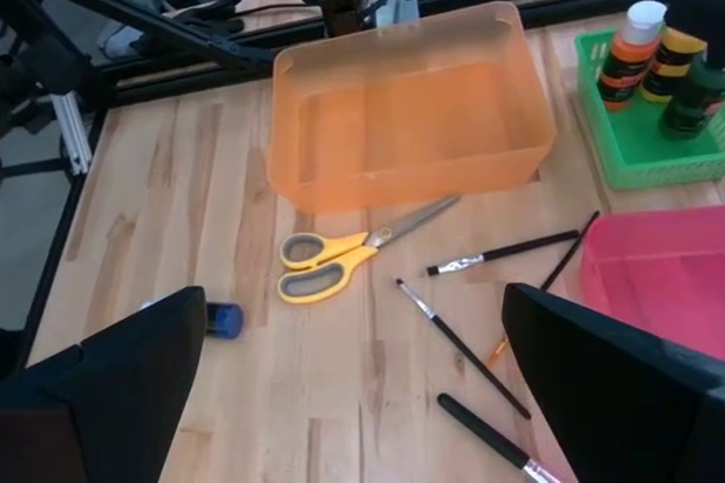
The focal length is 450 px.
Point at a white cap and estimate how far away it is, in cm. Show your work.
Location: (641, 30)
Edges: (627, 17), (659, 27)
Size in pixels = √((659 − 627)² + (27 − 17)²) = 34 px
Physical size ≈ 2.5 cm
Distance = focal length × physical size / size in pixels = 450 × 2.5 / 34 = 33.1 cm
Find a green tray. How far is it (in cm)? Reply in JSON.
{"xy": [644, 172], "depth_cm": 35.4}
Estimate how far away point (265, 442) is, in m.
0.38
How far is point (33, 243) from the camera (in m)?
1.76
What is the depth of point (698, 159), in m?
0.34
